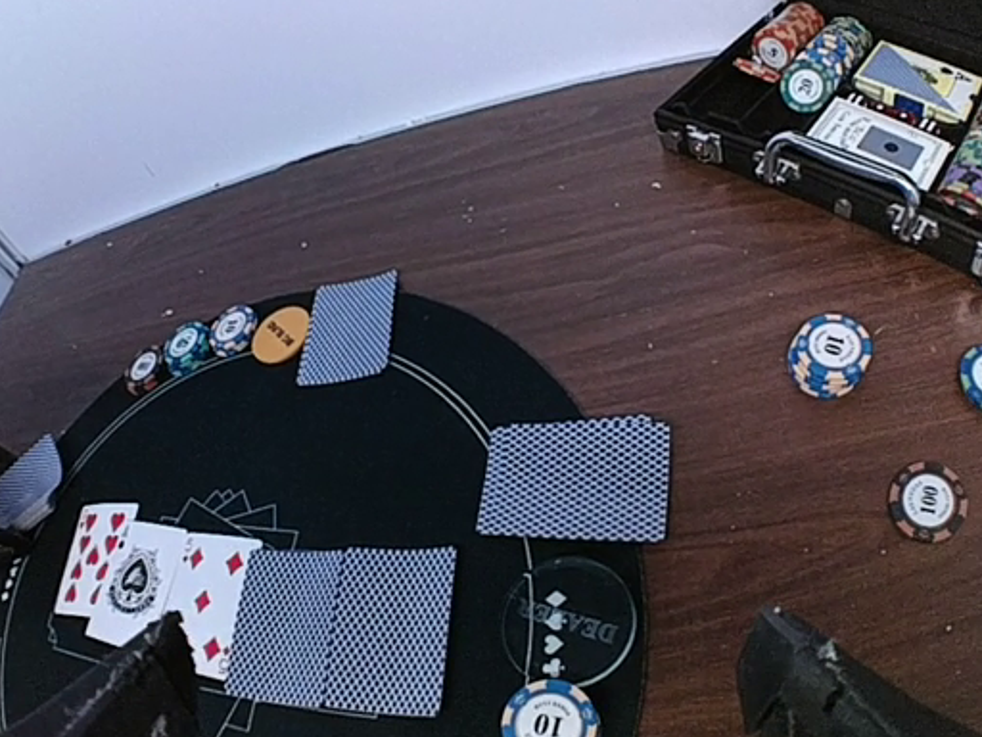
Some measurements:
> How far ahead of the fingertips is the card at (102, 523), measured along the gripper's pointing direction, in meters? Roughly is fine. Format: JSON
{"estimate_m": 0.24}
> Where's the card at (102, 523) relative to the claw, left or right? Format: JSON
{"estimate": "left"}
